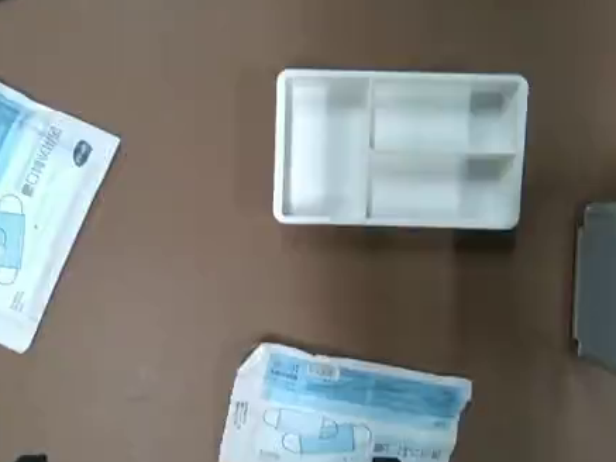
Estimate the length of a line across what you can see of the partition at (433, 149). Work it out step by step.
Actual size ≈ 23.6 cm
Endpoints: (275, 145), (523, 152)
Apparent size = √((523 − 275)² + (152 − 145)²) = 248 px
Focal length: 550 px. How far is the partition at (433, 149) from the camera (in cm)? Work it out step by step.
Distance from the camera = focal length × actual size ÷ apparent size = 550 × 23.6 ÷ 248 = 52.3 cm
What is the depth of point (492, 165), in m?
0.548
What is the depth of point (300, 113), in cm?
54.7
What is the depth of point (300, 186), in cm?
55.3
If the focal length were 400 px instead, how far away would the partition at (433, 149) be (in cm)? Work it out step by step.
Distance from the camera = focal length × actual size ÷ apparent size = 400 × 23.6 ÷ 248 = 38.1 cm
